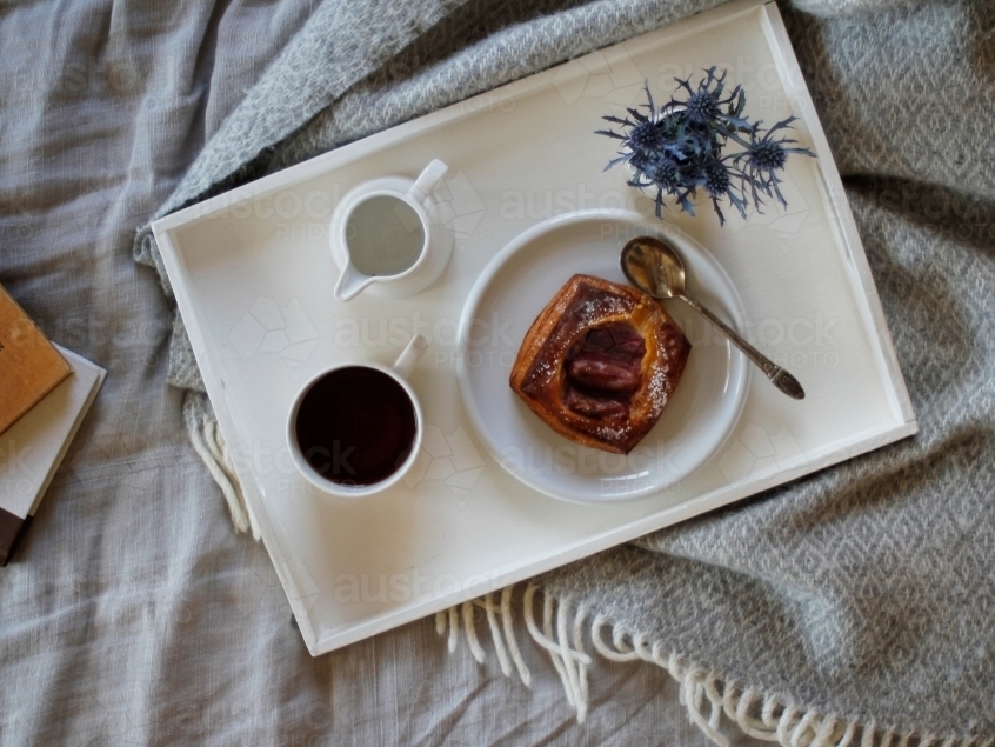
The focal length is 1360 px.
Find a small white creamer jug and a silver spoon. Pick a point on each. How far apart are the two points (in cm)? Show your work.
Small white creamer jug: at (391, 237), depth ≈ 80.8 cm
Silver spoon: at (672, 284), depth ≈ 81.2 cm
Gap in the image plane ≈ 17.0 cm
Depth gap = 81.2 − 80.8 = 0.4 cm
Straight-line distance = √(gap in the image plane² + depth gap²) = √(17.0² + 0.4²) = 17.0 cm
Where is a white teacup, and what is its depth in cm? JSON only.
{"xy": [358, 425], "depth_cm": 80.0}
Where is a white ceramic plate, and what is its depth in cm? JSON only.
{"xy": [512, 322], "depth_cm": 83.1}
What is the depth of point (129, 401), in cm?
86.2
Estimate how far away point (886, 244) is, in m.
0.845
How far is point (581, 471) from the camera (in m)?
0.830
